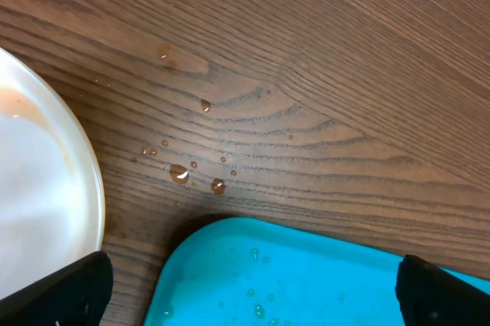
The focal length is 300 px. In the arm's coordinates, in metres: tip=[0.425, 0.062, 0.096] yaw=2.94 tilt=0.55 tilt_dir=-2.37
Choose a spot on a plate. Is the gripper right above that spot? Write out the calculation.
Plate: pixel (34, 193)
Spot straight below the gripper: (201, 213)
Gap right in the picture ≈ -0.091 m
Gap up in the picture ≈ 0.017 m
Picture right, in the arm's axes = (cos(yaw), sin(yaw)) = (cos(2.94), sin(2.94)) = (-0.980, 0.200)
Picture up, in the arm's axes = (-sin(yaw), cos(yaw)) = (-0.200, -0.980)
Move = gap right × picture right + gap up × picture up = -0.091 × (-0.980, 0.200) + 0.017 × (-0.200, -0.980) = (0.086, -0.035) m
Goal = tip + move = (0.425, 0.062) + (0.086, -0.035) = (0.511, 0.027) m
Distance to move = √(0.086² + (-0.035)²) = 0.093 m
Lined up (within 0.02 m)? 0.093 ≥ 0.02, so no
